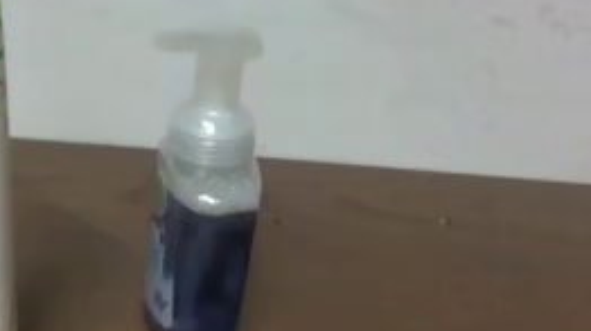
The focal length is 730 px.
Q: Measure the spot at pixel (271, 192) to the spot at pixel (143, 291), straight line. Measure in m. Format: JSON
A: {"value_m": 0.177}
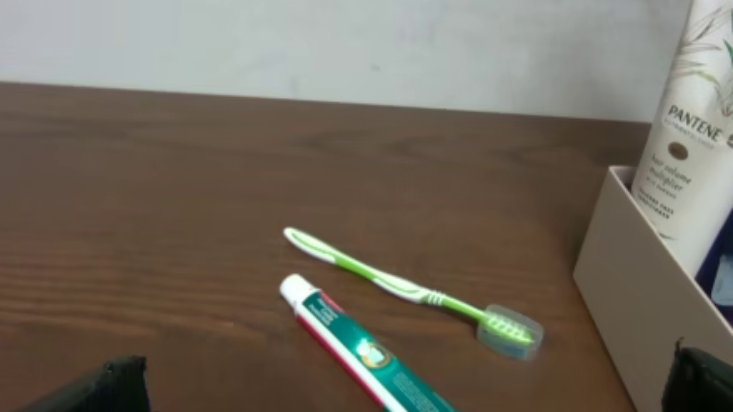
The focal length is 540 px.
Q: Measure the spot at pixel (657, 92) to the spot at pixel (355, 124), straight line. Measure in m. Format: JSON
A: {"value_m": 0.353}
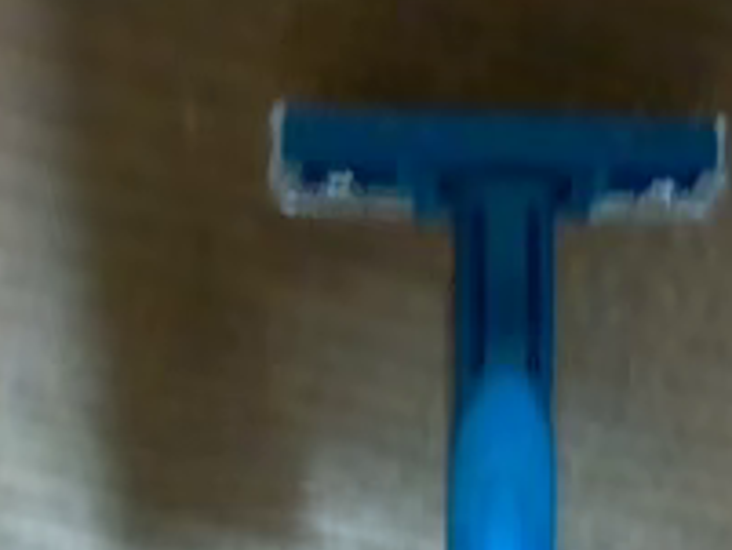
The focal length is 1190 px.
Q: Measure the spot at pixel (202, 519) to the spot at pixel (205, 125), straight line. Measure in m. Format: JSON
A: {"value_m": 0.042}
